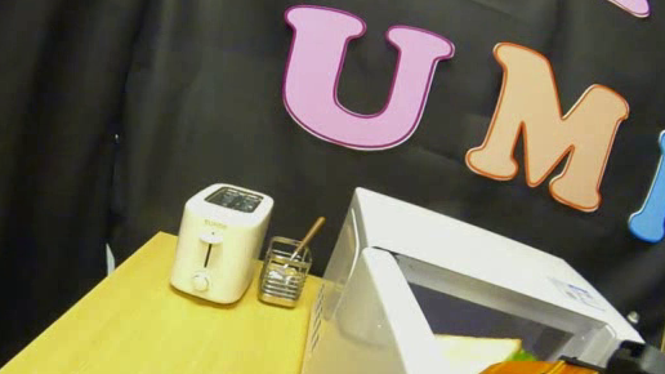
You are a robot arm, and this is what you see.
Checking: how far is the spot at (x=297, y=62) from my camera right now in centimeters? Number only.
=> 81.1
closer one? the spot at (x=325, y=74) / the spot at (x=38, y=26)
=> spot at (x=38, y=26)
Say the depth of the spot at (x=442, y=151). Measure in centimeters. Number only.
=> 80.1
